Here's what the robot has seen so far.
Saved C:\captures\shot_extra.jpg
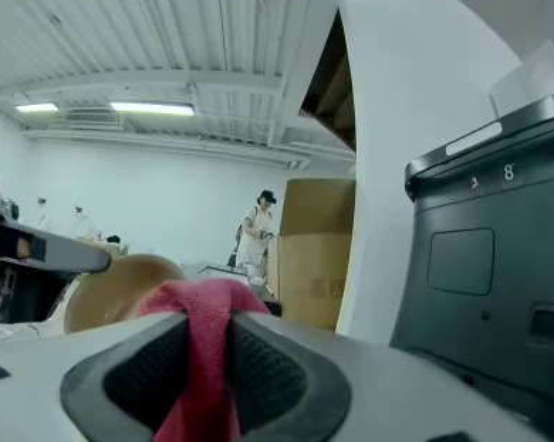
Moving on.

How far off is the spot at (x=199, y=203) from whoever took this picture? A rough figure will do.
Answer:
Approximately 3.5m.
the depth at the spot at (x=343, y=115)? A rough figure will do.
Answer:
The camera is 2.3m from the spot at (x=343, y=115).
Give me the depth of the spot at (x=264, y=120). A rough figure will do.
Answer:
Approximately 3.1m.
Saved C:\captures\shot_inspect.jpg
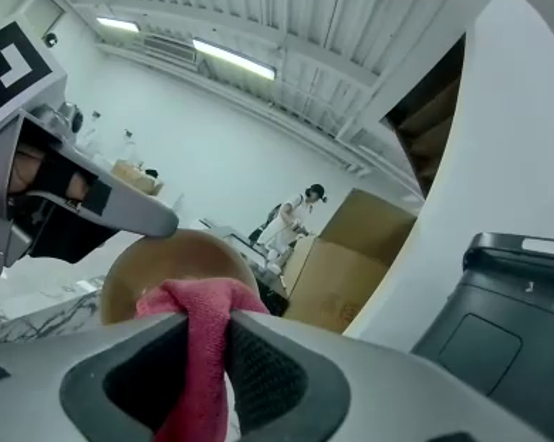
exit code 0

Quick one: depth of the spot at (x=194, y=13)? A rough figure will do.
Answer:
Close to 2.0m.
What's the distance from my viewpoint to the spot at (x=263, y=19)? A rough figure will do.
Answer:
1.9m from the camera.
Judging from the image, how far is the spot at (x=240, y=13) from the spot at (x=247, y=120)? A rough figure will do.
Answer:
I'd say 1.8m.
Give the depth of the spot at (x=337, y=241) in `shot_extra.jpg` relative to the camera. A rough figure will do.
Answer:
1.0m, roughly.
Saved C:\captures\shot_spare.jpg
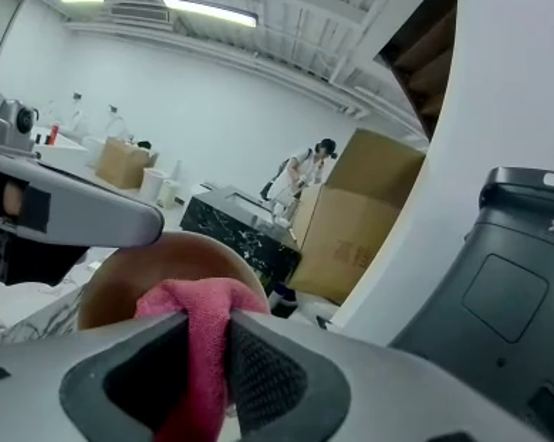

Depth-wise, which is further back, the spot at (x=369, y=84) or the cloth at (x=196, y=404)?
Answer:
The spot at (x=369, y=84) lies farther out.
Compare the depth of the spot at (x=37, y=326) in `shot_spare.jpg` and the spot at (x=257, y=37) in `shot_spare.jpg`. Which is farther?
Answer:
Probably the spot at (x=257, y=37) in `shot_spare.jpg`.
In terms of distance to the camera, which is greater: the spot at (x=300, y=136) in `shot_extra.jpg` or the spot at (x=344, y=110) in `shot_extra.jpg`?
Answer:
Probably the spot at (x=300, y=136) in `shot_extra.jpg`.
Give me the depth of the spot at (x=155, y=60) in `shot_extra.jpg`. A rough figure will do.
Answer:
1.9m, roughly.
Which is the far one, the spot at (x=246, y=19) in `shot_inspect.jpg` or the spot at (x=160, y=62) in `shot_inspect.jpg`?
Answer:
My answer is the spot at (x=160, y=62) in `shot_inspect.jpg`.
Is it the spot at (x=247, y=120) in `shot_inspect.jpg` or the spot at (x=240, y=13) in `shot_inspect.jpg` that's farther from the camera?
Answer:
Farther: the spot at (x=247, y=120) in `shot_inspect.jpg`
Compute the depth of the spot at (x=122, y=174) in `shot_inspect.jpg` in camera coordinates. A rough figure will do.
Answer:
Maybe 2.6m.
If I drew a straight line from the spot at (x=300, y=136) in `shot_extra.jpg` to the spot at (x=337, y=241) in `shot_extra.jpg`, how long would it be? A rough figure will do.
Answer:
Just about 2.6m.
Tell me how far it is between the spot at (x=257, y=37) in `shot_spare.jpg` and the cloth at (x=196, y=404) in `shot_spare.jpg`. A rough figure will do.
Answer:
Looks like 3.8m.
